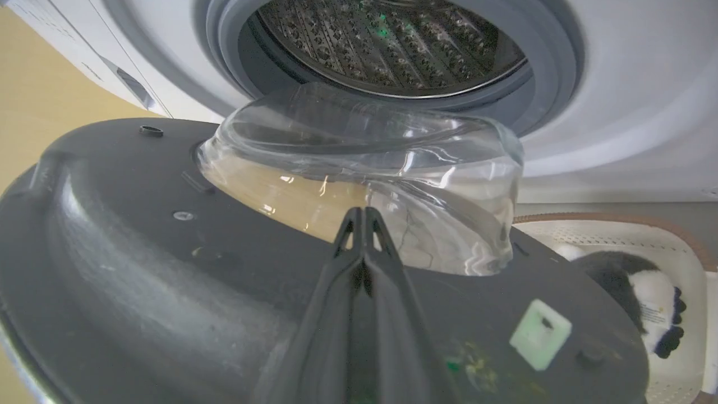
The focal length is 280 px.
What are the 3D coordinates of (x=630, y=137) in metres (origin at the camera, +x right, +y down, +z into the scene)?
(0.231, -0.052, 0.225)

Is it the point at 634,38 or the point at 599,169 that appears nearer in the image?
the point at 634,38

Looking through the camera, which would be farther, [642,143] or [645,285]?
[645,285]

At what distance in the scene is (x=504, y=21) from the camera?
15.2 centimetres

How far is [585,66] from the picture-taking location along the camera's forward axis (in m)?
0.171

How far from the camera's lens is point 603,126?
22.9 cm

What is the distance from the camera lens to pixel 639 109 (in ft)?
0.640

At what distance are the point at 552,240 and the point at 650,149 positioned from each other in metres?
0.262

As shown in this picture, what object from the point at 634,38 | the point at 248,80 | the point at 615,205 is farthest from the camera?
the point at 615,205

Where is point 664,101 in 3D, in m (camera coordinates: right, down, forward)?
(0.210, -0.067, 0.177)

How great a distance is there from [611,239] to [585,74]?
1.057 feet

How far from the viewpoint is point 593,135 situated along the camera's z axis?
24.7cm

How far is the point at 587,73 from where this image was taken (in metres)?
0.177

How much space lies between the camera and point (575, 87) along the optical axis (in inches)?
7.62

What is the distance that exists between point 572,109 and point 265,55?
1.144 feet

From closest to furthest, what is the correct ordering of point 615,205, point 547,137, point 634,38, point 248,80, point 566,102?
1. point 634,38
2. point 566,102
3. point 547,137
4. point 248,80
5. point 615,205

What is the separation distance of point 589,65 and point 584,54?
12 millimetres

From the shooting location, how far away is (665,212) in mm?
333

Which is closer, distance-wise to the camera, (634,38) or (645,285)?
(634,38)

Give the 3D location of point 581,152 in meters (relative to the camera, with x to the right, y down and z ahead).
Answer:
(0.230, -0.048, 0.277)

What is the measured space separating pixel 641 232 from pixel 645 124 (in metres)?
0.204

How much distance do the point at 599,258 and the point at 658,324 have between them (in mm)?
98

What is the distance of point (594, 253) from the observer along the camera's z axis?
39.0 centimetres
